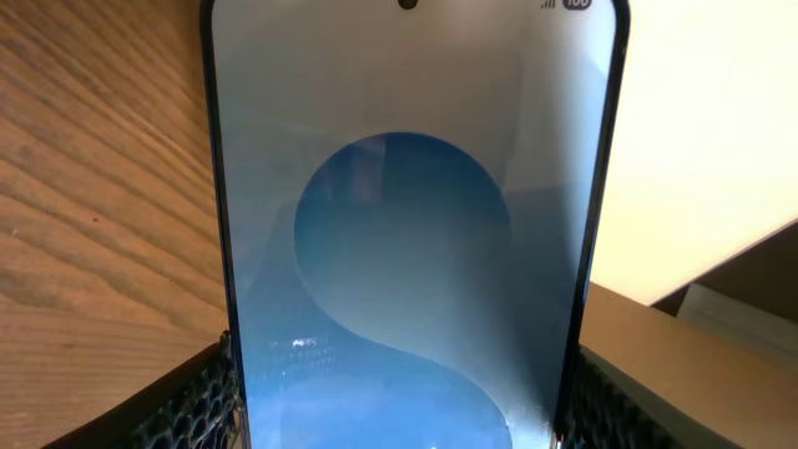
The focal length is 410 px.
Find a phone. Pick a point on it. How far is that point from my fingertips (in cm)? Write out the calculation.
Where the fingertips would meet: at (398, 368), depth: about 9.5 cm
Phone: at (412, 114), depth: about 7.3 cm
Forward = object depth - fingertip depth = 7.3 - 9.5 = -2.2 cm
Right of the fingertips: about 0.3 cm
Down from the fingertips: about -5.4 cm
Straight-line distance = sqrt(forward^2 + right^2 + down^2) = sqrt((-2.2)^2 + 0.3^2 + (-5.4)^2) = 5.8 cm
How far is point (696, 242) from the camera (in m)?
0.541
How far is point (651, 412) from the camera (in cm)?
6.4
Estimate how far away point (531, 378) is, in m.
0.087
